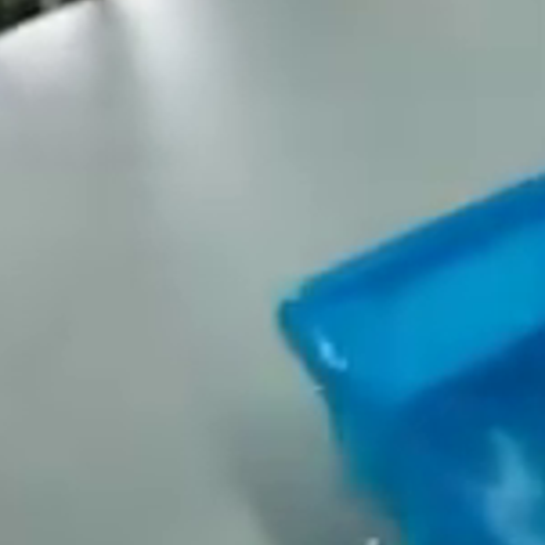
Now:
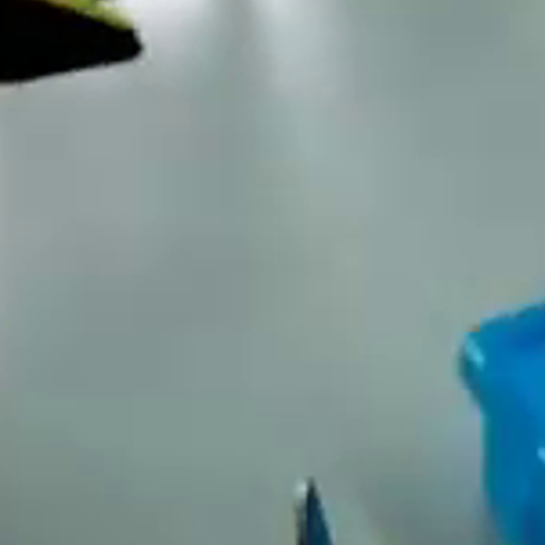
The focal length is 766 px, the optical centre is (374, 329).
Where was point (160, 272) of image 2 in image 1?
[41, 290]
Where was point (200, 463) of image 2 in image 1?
[85, 454]
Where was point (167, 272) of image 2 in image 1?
[48, 289]
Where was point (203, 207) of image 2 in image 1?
[77, 225]
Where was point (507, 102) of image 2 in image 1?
[356, 86]
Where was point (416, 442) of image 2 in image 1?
[277, 406]
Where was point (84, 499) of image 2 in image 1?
out of view
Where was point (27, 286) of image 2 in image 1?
out of view
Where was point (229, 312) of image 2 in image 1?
[104, 316]
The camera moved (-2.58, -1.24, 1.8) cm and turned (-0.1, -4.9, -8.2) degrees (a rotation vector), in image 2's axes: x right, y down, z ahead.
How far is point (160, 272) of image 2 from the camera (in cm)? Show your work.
Same point in image 1: (41, 290)
Lens distortion: too large to triangulate
Depth ≈ 30.0 cm
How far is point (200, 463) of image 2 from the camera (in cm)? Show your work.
Same point in image 1: (85, 454)
Lens distortion: too large to triangulate
Depth ≈ 22.4 cm
